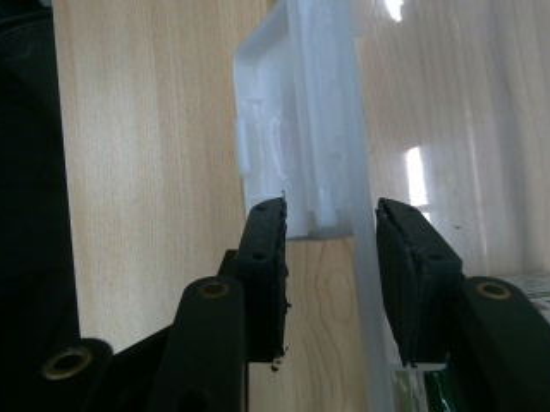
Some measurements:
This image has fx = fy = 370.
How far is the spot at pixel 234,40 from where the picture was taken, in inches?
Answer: 7.5 inches
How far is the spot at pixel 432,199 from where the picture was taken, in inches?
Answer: 6.7 inches
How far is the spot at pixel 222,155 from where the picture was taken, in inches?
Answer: 7.4 inches
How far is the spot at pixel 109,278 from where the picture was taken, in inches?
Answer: 7.6 inches
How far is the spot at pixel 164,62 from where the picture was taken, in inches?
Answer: 7.6 inches
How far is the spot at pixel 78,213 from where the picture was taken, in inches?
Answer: 7.7 inches
